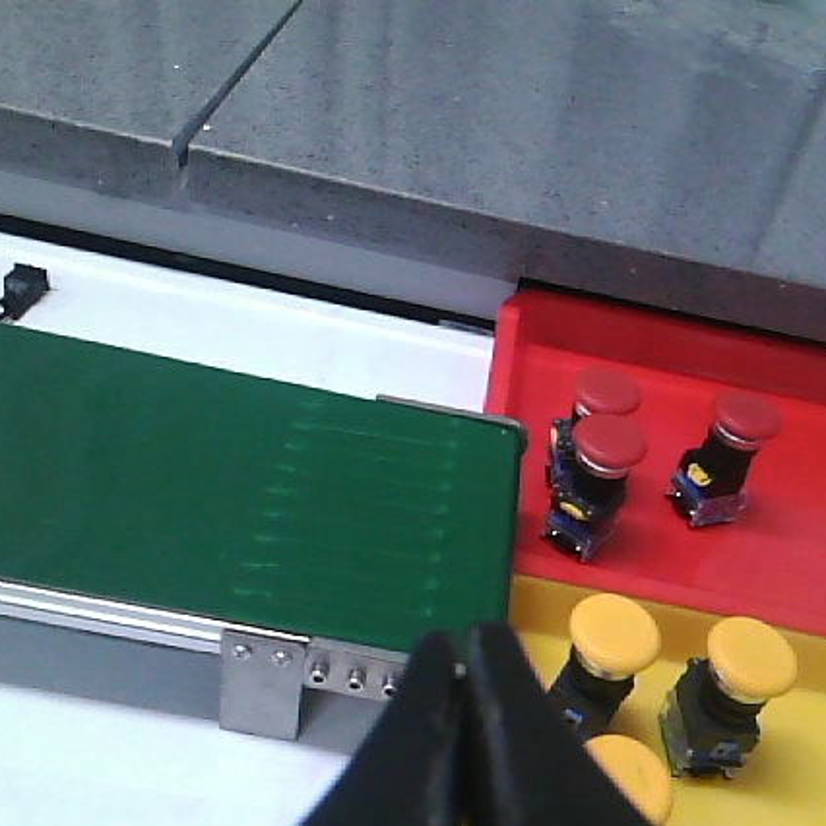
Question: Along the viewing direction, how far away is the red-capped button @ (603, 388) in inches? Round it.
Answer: 20

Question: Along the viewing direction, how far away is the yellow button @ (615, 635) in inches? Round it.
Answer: 15

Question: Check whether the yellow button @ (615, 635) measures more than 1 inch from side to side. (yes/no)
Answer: yes

